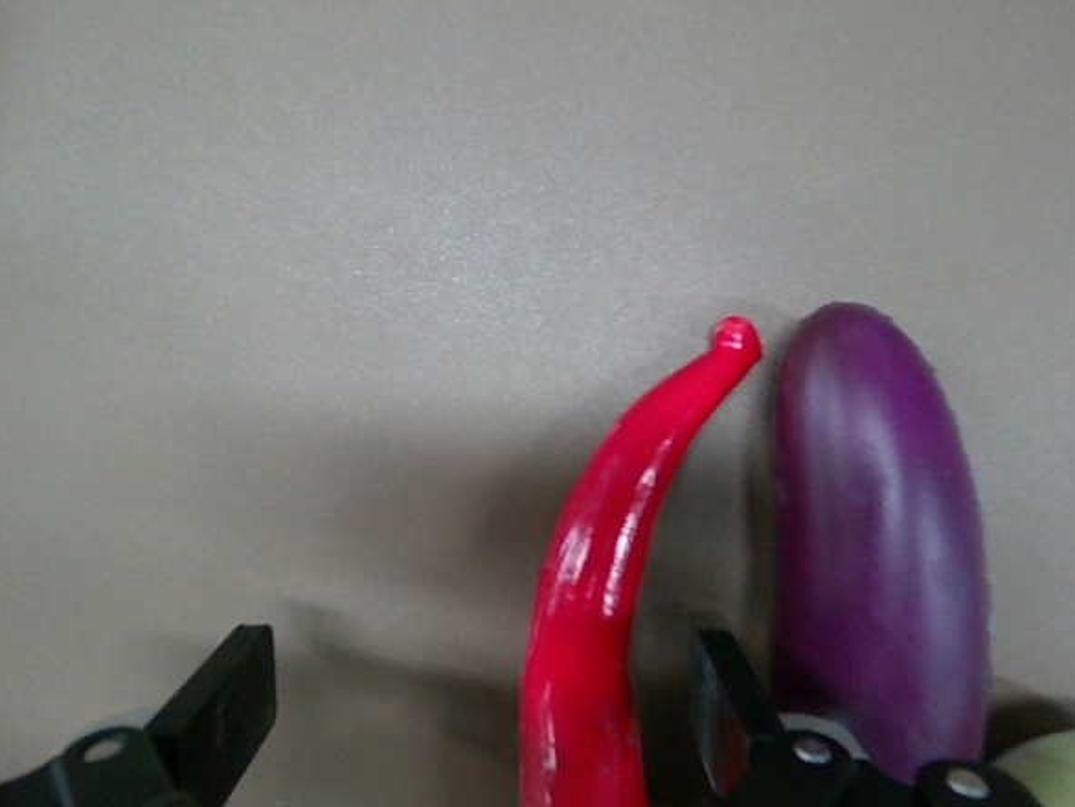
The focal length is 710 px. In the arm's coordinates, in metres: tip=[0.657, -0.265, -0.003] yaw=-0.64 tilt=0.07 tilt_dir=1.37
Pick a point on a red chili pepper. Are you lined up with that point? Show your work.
Red chili pepper: pixel (581, 734)
Where the gripper would land: (487, 637)
Error right in the image ≈ 0.020 m
Error up in the image ≈ -0.005 m
Image right, in the arm's axes = (cos(yaw), sin(yaw)) = (cos(-0.64), sin(-0.64)) = (0.802, -0.597)
Image up, in the arm's axes = (-sin(yaw), cos(yaw)) = (0.597, 0.802)
Move = error right · image right + error up · image up = 0.020 · (0.802, -0.597) + (-0.005) · (0.597, 0.802) = (0.013, -0.016) m
Goal = tip + move = (0.657, -0.265) + (0.013, -0.016) = (0.670, -0.281) m
Distance to move = √(0.013² + (-0.016)²) = 0.021 m
Lined up (within 0.02 m)? 0.021 ≥ 0.02, so no
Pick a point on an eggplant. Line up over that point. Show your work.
Eggplant: pixel (879, 642)
Where the gripper would land: (487, 637)
Error right in the image ≈ 0.077 m
Error up in the image ≈ 0.010 m
Image right, in the arm's axes = (cos(yaw), sin(yaw)) = (cos(-0.64), sin(-0.64)) = (0.802, -0.597)
Image up, in the arm's axes = (-sin(yaw), cos(yaw)) = (0.597, 0.802)
Move = error right · image right + error up · image up = 0.077 · (0.802, -0.597) + 0.010 · (0.597, 0.802) = (0.068, -0.038) m
Goal = tip + move = (0.657, -0.265) + (0.068, -0.038) = (0.725, -0.303) m
Distance to move = √(0.068² + (-0.038)²) = 0.078 m
Lined up before moving (within 0.02 m)? 0.078 ≥ 0.02, so no
